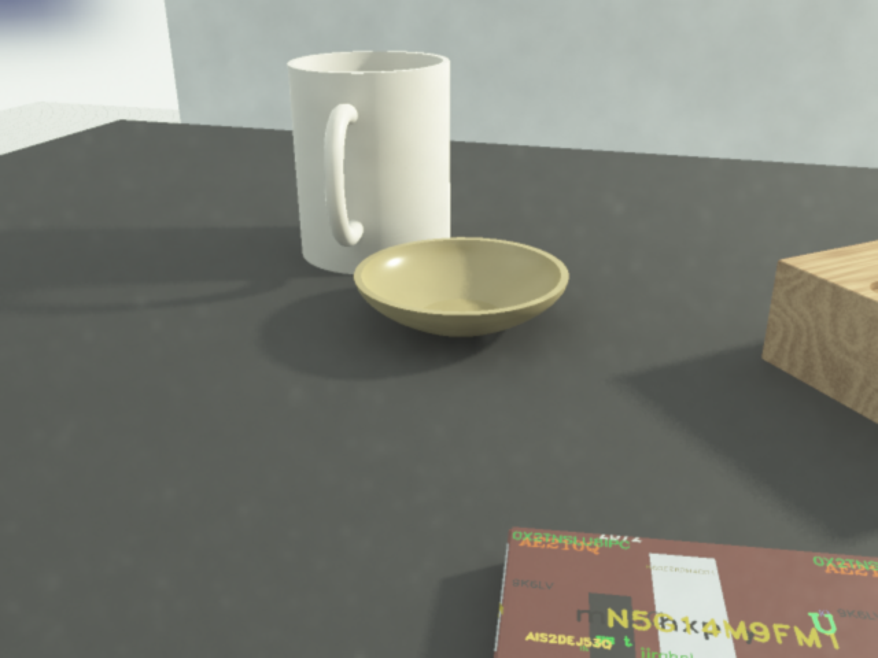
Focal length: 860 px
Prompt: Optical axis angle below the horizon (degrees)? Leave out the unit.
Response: 25

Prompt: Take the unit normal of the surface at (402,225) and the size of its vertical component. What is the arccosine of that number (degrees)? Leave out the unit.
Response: 90

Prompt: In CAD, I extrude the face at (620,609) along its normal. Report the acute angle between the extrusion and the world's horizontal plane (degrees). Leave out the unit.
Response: 90

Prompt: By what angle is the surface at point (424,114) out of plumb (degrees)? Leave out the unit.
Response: 0

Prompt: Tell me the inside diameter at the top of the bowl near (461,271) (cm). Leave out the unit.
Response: 9.7

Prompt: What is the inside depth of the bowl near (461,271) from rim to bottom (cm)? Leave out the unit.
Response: 2.3

